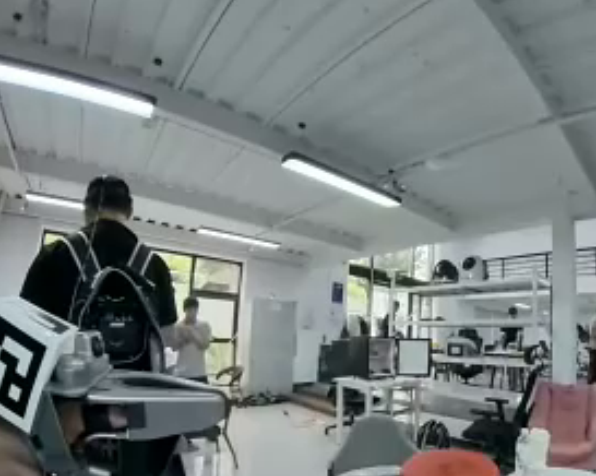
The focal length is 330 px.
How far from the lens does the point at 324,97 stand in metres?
2.571

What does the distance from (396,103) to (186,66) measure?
4.940 ft

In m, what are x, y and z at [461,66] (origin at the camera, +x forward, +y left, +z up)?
(1.899, -0.917, 1.140)

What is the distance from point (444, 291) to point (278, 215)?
8.921ft

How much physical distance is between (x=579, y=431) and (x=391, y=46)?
3191 millimetres

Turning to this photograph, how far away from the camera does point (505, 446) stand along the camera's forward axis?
193.3cm

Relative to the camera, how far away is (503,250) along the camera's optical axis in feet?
17.386

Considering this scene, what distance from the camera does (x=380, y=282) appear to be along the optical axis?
5677 mm

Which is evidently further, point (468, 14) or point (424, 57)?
point (424, 57)

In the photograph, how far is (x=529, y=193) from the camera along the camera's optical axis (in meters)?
3.094

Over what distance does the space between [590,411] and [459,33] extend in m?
2.948

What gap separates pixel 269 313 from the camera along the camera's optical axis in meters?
6.527

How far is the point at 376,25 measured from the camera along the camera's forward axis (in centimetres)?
182.6

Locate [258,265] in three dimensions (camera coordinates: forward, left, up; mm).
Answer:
(6740, 752, -506)

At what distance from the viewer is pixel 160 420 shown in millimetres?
235

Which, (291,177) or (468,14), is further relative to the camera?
(291,177)

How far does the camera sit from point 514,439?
1.869m

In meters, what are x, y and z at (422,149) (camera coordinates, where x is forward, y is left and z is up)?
(2.944, -1.069, 0.849)

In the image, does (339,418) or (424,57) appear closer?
(424,57)

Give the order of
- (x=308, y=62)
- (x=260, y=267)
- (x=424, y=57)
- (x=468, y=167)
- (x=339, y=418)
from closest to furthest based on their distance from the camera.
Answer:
1. (x=424, y=57)
2. (x=308, y=62)
3. (x=468, y=167)
4. (x=339, y=418)
5. (x=260, y=267)

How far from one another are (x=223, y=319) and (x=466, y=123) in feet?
18.537

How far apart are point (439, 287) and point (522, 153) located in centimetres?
176.9

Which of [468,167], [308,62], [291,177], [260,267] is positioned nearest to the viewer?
[308,62]
